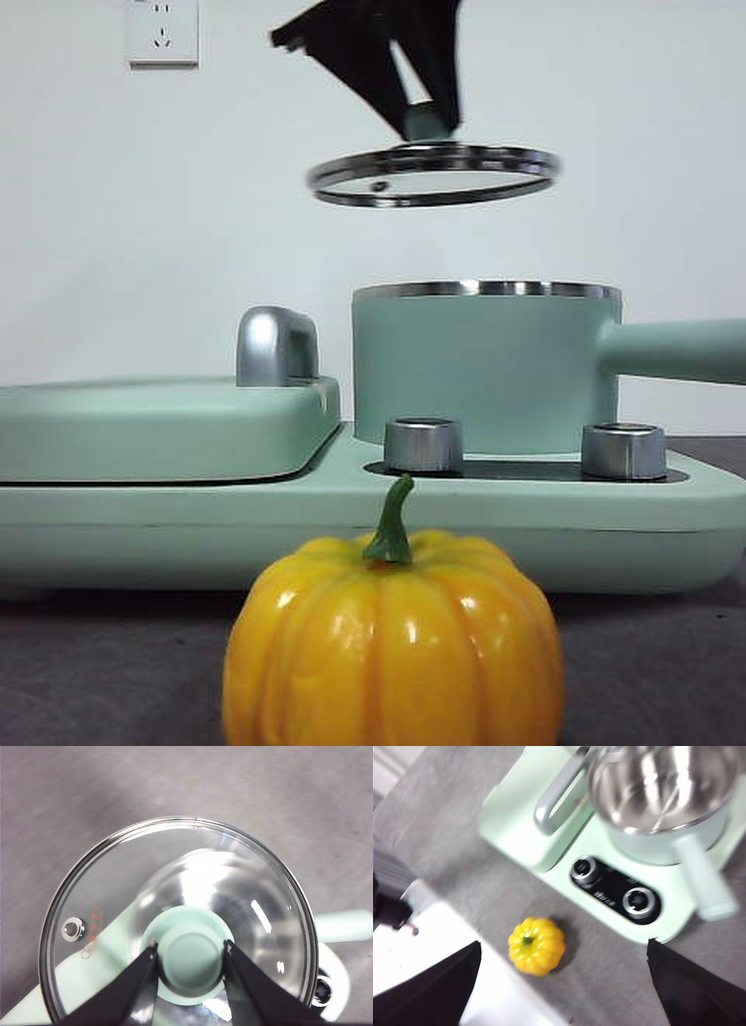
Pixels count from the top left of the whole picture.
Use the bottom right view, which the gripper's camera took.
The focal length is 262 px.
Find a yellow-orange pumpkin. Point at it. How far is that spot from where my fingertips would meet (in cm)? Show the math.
Where the fingertips would meet: at (566, 948), depth ~ 12.3 cm
Yellow-orange pumpkin: at (536, 945), depth ~ 35.7 cm
Forward = object depth - fingertip depth = 35.7 - 12.3 = 23.4 cm
Right of the fingertips ~ -3.8 cm
Down from the fingertips ~ 5.2 cm
Total distance = sqrt(forward**2 + right**2 + down**2) = sqrt(23.4**2 + (-3.8)**2 + 5.2**2) = 24.3 cm
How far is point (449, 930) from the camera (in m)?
0.492
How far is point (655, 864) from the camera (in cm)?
32.7
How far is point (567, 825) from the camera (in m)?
0.369
